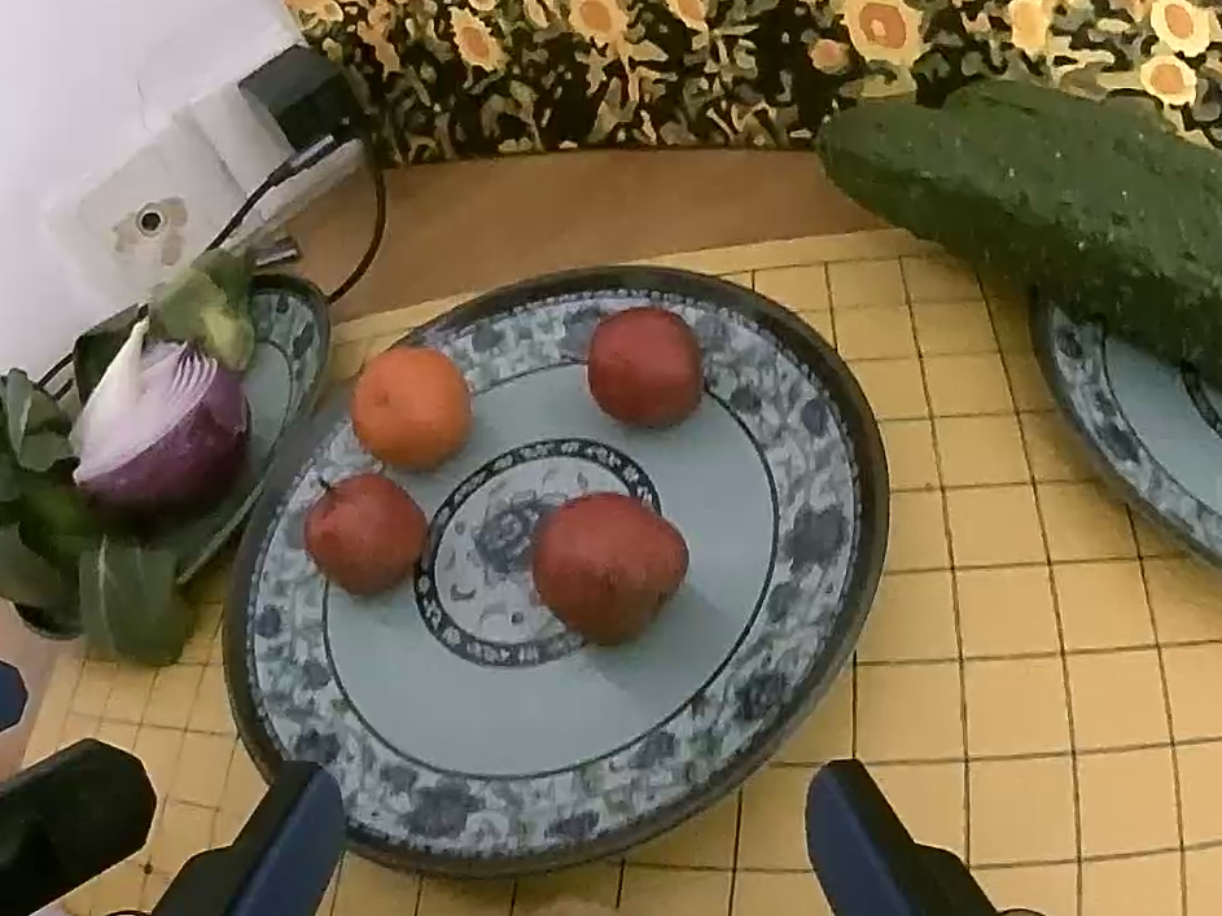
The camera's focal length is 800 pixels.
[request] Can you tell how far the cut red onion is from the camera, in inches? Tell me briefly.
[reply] The cut red onion sits about 8.6 inches away.
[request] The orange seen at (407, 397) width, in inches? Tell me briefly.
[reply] Something like 1.3 inches.
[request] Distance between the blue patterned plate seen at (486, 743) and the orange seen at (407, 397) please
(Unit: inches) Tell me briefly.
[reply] Looks like 3.7 inches.
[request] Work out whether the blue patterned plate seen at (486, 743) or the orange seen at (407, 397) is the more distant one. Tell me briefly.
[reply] Looks like the orange.
